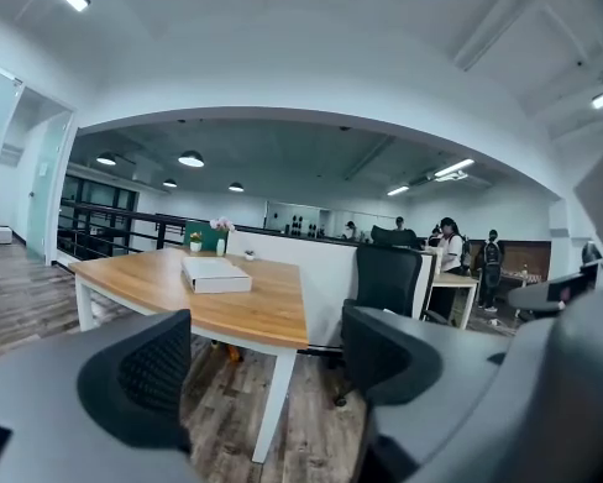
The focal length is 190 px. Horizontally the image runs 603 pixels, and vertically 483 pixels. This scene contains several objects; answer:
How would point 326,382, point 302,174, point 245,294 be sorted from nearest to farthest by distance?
point 245,294 < point 326,382 < point 302,174

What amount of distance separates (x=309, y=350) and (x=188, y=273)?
4.300ft

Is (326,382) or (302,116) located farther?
(302,116)

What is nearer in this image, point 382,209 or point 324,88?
point 324,88

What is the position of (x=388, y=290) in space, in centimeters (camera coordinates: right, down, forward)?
(66.4, 38.0, 139.1)

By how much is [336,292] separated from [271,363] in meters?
0.767

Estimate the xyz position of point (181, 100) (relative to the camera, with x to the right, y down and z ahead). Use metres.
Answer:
(-1.241, -1.500, 1.389)

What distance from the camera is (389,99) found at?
1.494m

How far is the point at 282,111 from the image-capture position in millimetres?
1513

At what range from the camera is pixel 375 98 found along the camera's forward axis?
148.6 centimetres

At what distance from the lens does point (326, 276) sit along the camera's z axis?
4.967ft

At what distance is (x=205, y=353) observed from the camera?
48.87 inches

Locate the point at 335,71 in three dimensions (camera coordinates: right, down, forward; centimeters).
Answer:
(41.0, -167.0, 143.5)

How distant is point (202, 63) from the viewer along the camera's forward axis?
4.435ft

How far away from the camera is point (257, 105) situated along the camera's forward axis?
1442 millimetres

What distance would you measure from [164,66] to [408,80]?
2.892 m

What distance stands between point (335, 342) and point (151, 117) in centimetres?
308.3

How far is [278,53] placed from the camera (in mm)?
1379

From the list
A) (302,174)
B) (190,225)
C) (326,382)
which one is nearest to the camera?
(326,382)

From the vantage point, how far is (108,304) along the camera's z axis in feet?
4.205

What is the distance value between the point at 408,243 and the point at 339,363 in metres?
1.116

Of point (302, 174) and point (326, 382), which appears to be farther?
point (302, 174)

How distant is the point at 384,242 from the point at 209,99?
2111 mm
